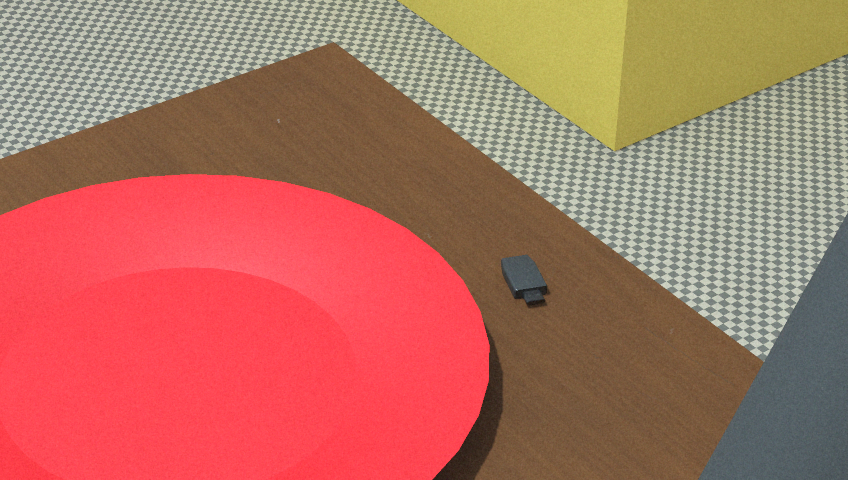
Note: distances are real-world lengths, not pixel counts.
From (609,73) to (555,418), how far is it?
5.831ft

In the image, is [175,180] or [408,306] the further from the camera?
[175,180]

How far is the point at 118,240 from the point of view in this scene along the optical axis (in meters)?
0.84

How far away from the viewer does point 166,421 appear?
75.5 centimetres

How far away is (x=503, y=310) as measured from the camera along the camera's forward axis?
0.82 metres

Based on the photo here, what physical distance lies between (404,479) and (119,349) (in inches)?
5.63

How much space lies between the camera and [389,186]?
89.2 centimetres

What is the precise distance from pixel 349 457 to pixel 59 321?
5.80 inches

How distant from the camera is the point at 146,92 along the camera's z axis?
2664mm

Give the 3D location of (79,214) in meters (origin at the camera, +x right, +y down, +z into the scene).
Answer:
(-0.148, -0.011, 0.847)

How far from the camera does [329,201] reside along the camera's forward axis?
85.5 centimetres

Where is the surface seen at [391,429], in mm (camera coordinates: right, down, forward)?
(-12, 71, 744)

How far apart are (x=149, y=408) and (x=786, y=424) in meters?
0.45

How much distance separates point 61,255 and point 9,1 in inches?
82.88

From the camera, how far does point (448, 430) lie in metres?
0.74

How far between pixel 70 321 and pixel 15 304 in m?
0.02

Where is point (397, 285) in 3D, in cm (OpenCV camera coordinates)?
(-1.1, 1.9, 81.3)

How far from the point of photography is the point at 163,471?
733 millimetres

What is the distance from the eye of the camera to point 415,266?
82.0 centimetres

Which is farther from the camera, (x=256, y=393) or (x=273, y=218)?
(x=273, y=218)
